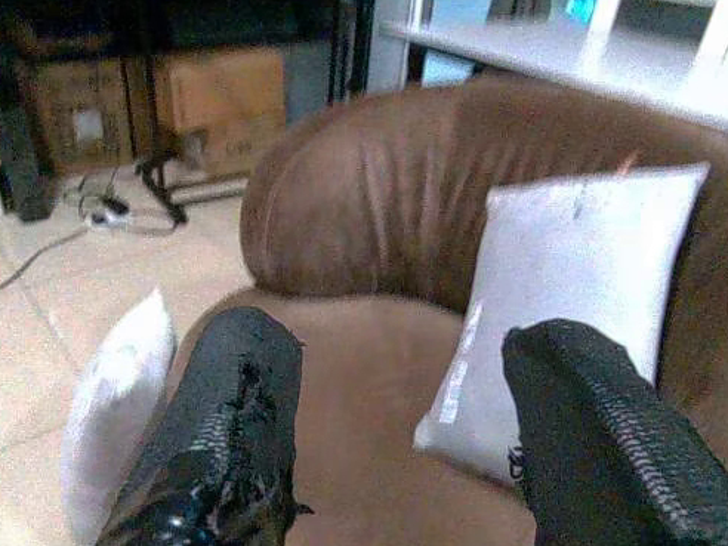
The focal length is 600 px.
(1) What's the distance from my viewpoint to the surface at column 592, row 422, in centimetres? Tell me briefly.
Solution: In this image, the depth of the surface at column 592, row 422 is roughly 7.2cm.
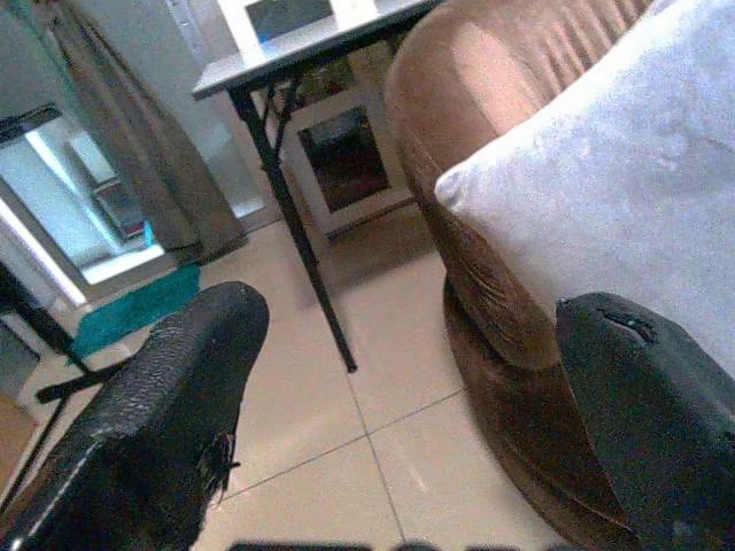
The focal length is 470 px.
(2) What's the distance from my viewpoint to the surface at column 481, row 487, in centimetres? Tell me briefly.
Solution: In this image, the depth of the surface at column 481, row 487 is roughly 83.9cm.
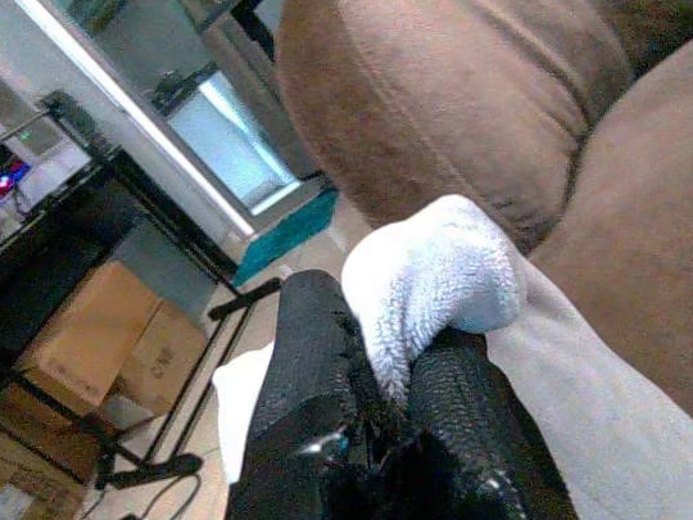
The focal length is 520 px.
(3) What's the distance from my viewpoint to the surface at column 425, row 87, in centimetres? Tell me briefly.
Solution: In this image, the depth of the surface at column 425, row 87 is roughly 39.0cm.
